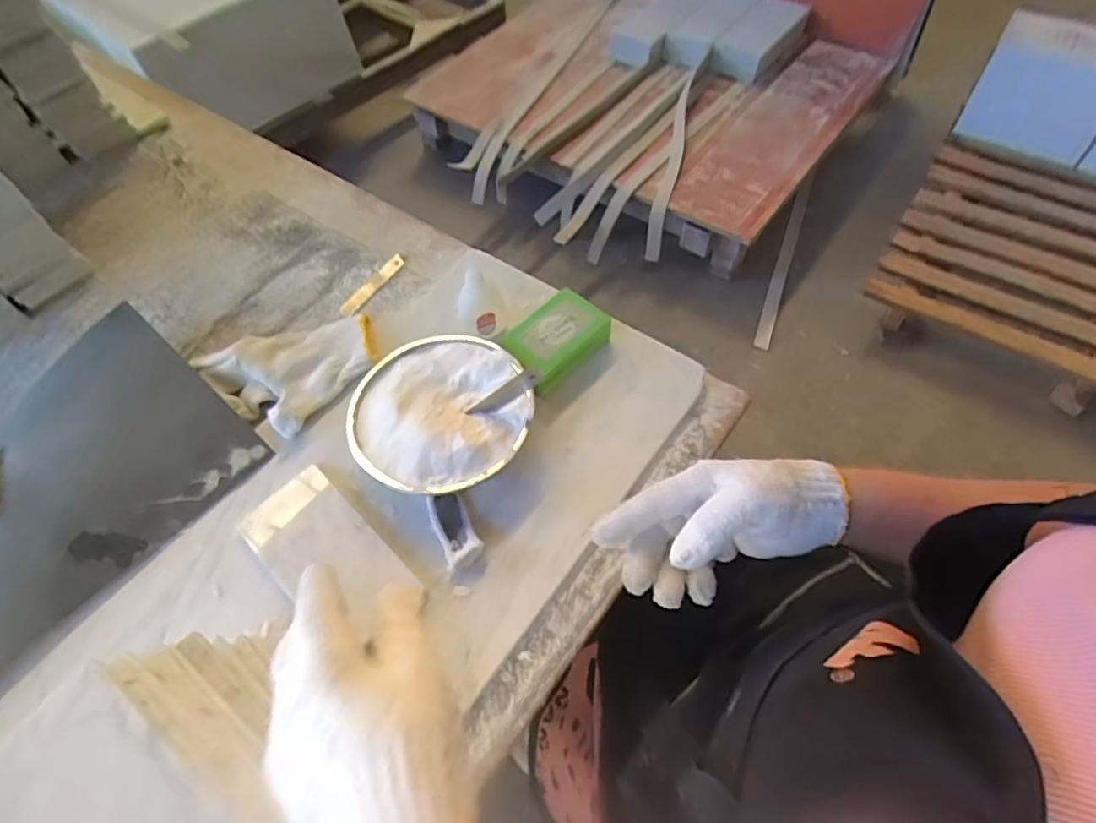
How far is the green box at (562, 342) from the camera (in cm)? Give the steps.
Opposite edges: (523, 366), (596, 306)
Actual span ≈ 8.4 cm
Apparent span = √((596 - 523)² + (366 - 306)²) = 94 px
Focal length ≈ 620 px
Distance = focal length × actual span / apparent span = 620 × 8.4 / 94 = 55.4 cm
